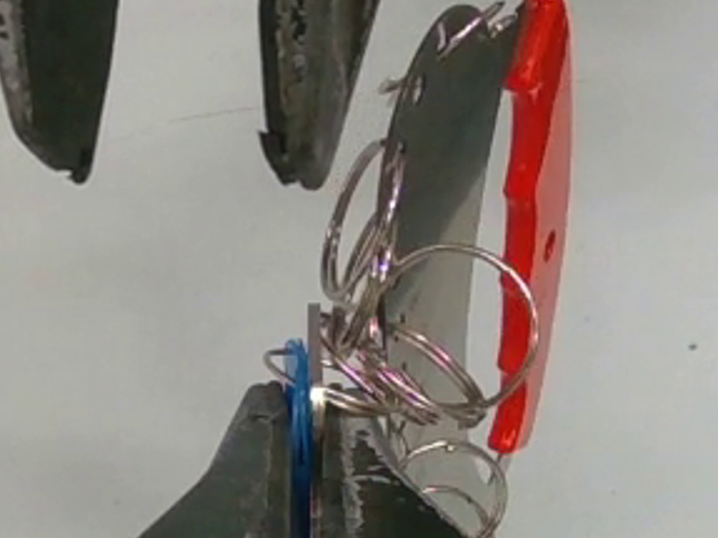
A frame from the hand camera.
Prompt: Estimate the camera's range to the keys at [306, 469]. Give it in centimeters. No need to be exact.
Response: Estimated at 11 centimeters.

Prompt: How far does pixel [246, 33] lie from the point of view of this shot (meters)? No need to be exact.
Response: Approximately 0.49 meters.

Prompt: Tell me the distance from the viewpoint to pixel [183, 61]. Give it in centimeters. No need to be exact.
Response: The camera is 49 centimeters from pixel [183, 61].

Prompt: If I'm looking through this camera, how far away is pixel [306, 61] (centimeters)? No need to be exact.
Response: Looks like 11 centimeters.

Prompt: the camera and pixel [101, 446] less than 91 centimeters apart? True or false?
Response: true

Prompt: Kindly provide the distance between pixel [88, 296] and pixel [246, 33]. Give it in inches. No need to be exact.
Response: Somewhere around 5 inches.

